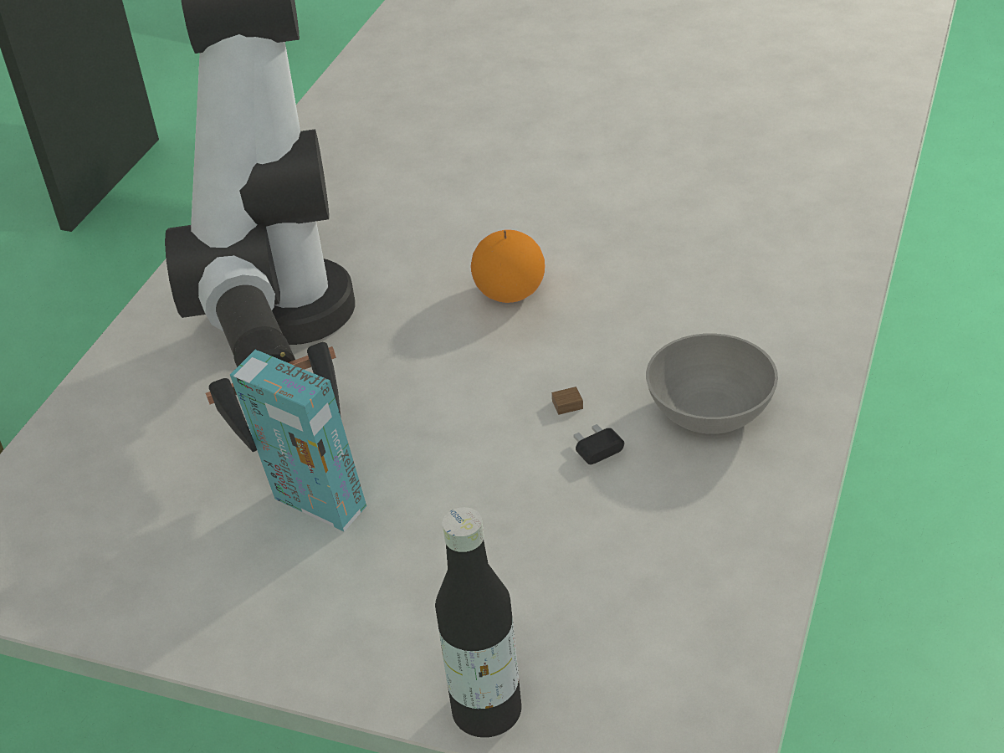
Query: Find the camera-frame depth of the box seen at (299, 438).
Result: ~1.32 m
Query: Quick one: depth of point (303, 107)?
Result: ~2.02 m
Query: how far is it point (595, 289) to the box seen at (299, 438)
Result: ~0.48 m
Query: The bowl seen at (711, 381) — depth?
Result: ~1.51 m
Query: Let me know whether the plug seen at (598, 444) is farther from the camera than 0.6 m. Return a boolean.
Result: true
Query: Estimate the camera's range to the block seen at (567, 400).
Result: ~1.50 m
